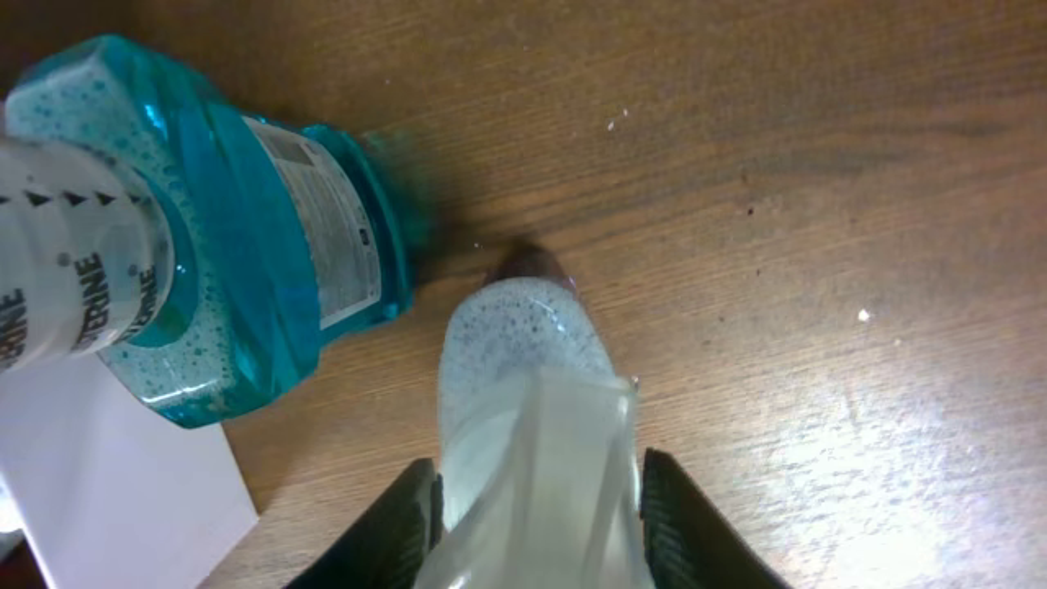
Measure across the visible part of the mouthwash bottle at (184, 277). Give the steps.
Physical size: about 6.4 cm
Edge pixels: (146, 404), (236, 108)
Apparent size = sqrt((236 - 146)^2 + (404 - 108)^2) = 309 px
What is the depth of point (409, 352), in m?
0.23
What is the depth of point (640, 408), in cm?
23.2
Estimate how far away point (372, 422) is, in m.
0.24
